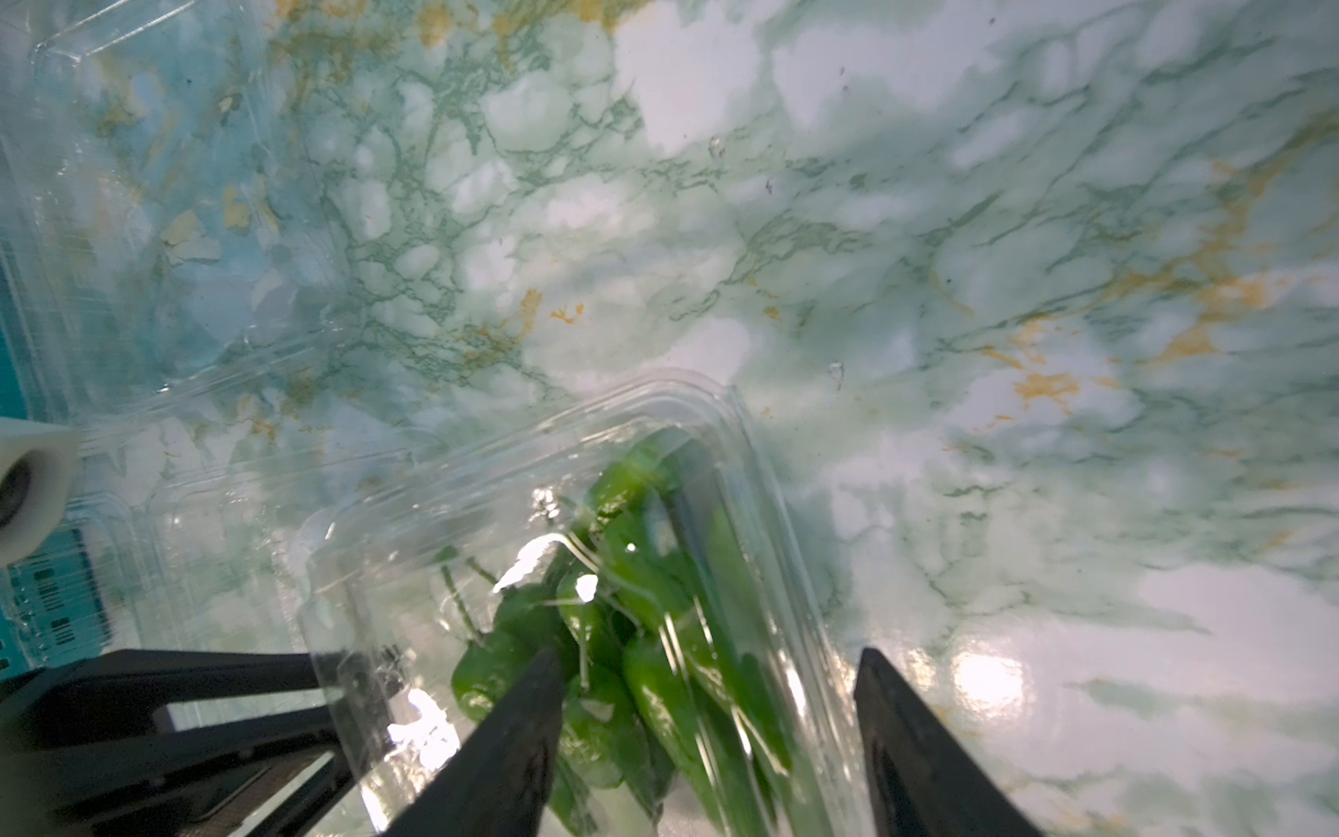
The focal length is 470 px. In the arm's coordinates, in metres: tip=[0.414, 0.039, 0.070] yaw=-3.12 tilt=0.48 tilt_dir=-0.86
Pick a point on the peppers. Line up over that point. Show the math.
Peppers: at (637, 637)
Where the gripper would land: (750, 561)
Offset right in the image: about -0.024 m
Offset up in the image: about -0.010 m
Image right, in the arm's axes = (cos(yaw), sin(yaw)) = (cos(-3.12), sin(-3.12)) = (-1.000, -0.022)
Image up, in the arm's axes = (-sin(yaw), cos(yaw)) = (0.022, -1.000)
Move = offset right * image right + offset up * image up = -0.024 * (-1.000, -0.022) + (-0.010) * (0.022, -1.000) = (0.024, 0.011) m
New position = tip + move = (0.414, 0.039) + (0.024, 0.011) = (0.438, 0.050) m
Distance to move = sqrt(0.024^2 + 0.011^2) = 0.026 m
Lined up before moving (within 0.02 m)? 0.026 >= 0.02, so no
